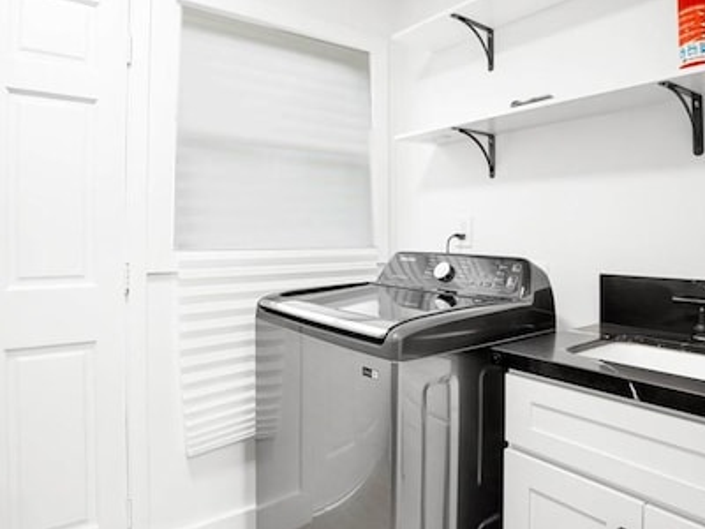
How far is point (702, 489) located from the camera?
3.44 ft

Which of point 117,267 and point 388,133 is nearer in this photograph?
point 117,267

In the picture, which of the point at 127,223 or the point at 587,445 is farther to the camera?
the point at 127,223

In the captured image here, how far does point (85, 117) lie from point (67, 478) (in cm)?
121

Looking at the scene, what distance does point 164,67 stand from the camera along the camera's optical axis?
1.80 m

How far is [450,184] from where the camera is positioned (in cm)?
230

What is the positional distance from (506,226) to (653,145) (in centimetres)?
57

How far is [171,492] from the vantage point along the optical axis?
73.3 inches

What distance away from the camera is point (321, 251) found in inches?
88.5

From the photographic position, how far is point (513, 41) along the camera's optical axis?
2.04 metres

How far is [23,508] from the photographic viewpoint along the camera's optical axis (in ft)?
5.19

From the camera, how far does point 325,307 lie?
1596 mm

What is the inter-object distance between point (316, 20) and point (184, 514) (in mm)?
2065

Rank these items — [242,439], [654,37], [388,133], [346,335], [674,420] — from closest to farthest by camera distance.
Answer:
[674,420], [346,335], [654,37], [242,439], [388,133]

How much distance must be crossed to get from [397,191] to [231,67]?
0.97 meters

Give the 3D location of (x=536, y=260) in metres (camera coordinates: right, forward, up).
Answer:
(0.67, 1.98, 0.02)

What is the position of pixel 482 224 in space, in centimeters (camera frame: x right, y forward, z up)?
(52, 217, 16)

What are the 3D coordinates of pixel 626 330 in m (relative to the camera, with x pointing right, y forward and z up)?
(0.83, 1.66, -0.20)

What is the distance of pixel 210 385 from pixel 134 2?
1.40 m

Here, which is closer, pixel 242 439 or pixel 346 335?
pixel 346 335

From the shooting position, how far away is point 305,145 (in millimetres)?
2236

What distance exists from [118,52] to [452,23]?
4.12ft

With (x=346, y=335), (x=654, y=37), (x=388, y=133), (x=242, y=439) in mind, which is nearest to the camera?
(x=346, y=335)
